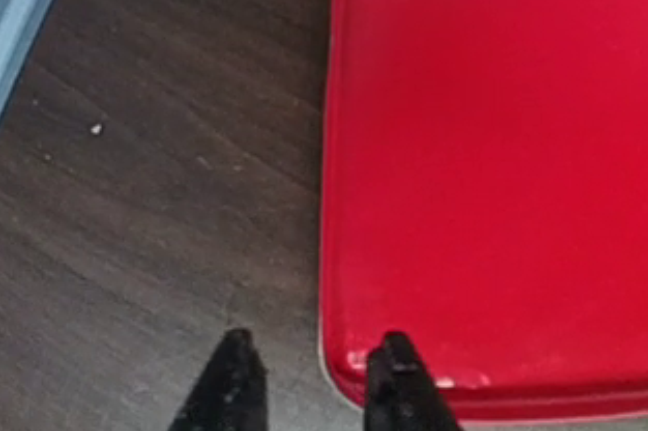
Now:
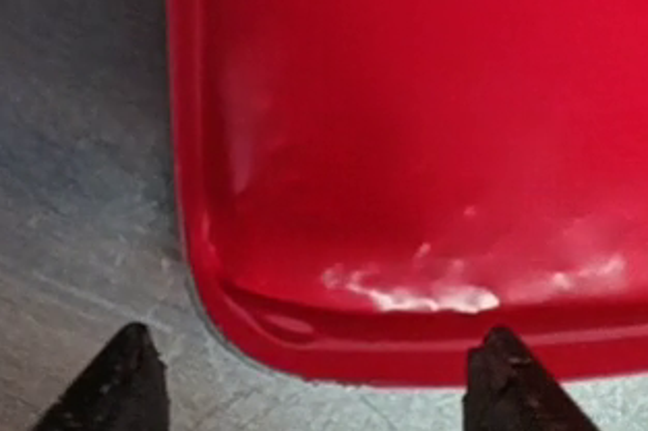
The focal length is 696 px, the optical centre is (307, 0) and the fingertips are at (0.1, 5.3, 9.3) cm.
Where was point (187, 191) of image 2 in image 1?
[324, 313]
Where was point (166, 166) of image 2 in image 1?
[316, 303]
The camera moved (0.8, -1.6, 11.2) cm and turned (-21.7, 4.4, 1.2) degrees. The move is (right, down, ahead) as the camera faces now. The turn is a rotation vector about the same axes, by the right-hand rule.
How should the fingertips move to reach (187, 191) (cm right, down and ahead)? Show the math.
Match in image 1: (324, 313)
Lens distortion: too large to triangulate
Estimated depth ≈ 11.1 cm
Right of the camera ≈ -2.0 cm
Down from the camera ≈ 3.2 cm
From the fingertips = (right, down, depth) - fingertips = (-2.0, 3.2, 11.1) - (0.1, 5.3, 9.3) = (-2.1, -2.1, 1.8) cm
If I closed now, would that point be between the fingertips? no
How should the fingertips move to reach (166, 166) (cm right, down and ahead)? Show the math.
Match in image 1: (316, 303)
Lens distortion: too large to triangulate
Estimated depth ≈ 11.3 cm
Right of the camera ≈ -2.4 cm
Down from the camera ≈ 2.8 cm
From the fingertips = (right, down, depth) - fingertips = (-2.4, 2.8, 11.3) - (0.1, 5.3, 9.3) = (-2.5, -2.5, 2.0) cm
If I closed now, would that point be between the fingertips? no
